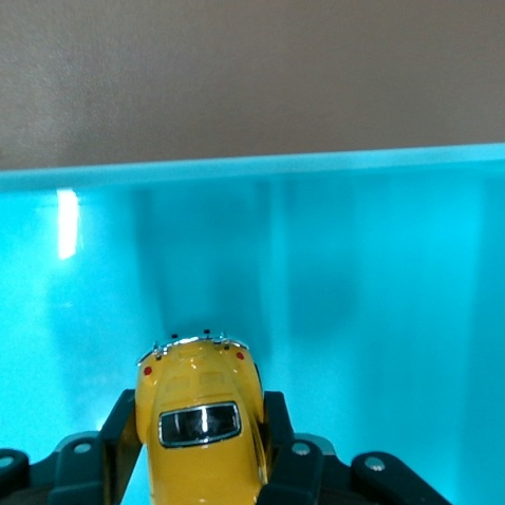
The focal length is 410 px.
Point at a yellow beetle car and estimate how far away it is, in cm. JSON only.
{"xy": [198, 390], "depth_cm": 13.1}
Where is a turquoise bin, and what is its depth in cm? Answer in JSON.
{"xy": [388, 280], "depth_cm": 19.2}
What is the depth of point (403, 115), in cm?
18.1
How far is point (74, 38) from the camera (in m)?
0.152
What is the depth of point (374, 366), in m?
0.203
